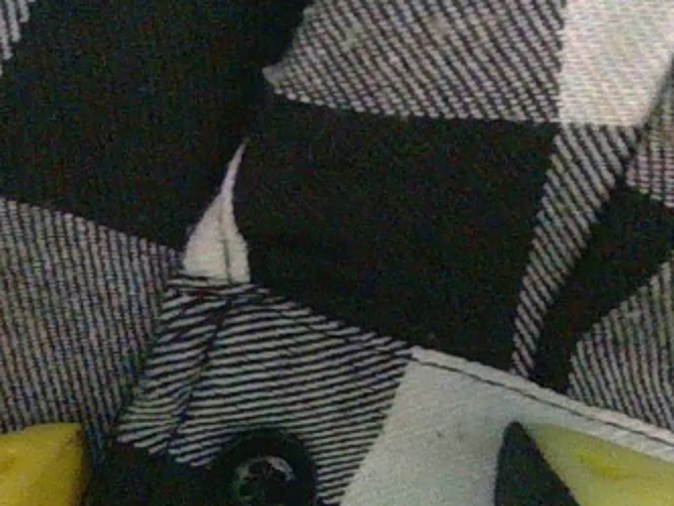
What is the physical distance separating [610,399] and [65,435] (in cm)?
6.0

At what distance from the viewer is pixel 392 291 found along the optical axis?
87 mm

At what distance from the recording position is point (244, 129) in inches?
3.28

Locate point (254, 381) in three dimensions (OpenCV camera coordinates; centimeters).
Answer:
(-0.9, 1.4, 8.7)

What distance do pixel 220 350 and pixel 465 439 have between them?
30mm

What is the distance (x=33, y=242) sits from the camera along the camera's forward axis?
0.081m

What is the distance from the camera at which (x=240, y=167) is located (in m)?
0.083

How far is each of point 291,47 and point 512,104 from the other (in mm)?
23

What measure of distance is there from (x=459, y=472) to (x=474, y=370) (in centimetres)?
1.3

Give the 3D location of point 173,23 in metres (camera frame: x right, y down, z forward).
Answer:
(-0.016, -0.023, 0.076)

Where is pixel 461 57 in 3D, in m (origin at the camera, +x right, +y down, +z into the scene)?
(0.012, -0.019, 0.078)

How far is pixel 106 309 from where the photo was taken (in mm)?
85

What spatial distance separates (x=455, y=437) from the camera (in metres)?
0.094

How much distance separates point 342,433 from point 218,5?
0.048 m

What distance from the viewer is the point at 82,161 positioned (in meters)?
0.079

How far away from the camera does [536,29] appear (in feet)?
0.256

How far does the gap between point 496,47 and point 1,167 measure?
0.051 m

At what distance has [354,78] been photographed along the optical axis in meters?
0.079
